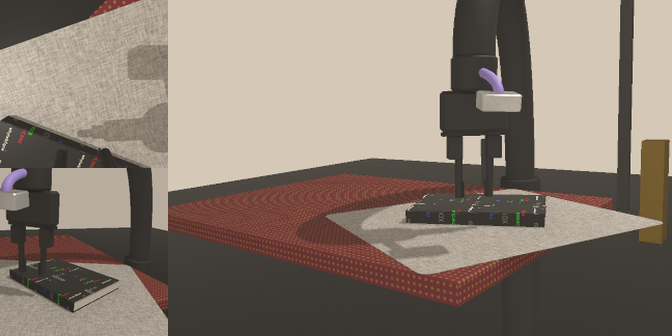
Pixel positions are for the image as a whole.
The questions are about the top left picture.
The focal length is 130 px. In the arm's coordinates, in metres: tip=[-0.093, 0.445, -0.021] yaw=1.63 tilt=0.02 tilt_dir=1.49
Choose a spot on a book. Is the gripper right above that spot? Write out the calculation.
Book: at (33, 161)
Where the gripper would land: (80, 134)
Offset right in the picture ~ -0.065 m
Offset up in the picture ~ -0.026 m
Picture right, in the arm's axes = (cos(yaw), sin(yaw)) = (cos(1.63), sin(1.63)) = (-0.059, 0.998)
Picture up, in the arm's axes = (-sin(yaw), cos(yaw)) = (-0.998, -0.059)
Move = offset right * picture right + offset up * picture up = -0.065 * (-0.059, 0.998) + (-0.026) * (-0.998, -0.059) = (0.030, -0.063) m
Target = tip + move = (-0.093, 0.445) + (0.030, -0.063) = (-0.063, 0.382) m
Length of the move = sqrt(0.030**2 + (-0.063)**2) = 0.070 m
Lined up (within 0.02 m)? 0.070 >= 0.02, so no
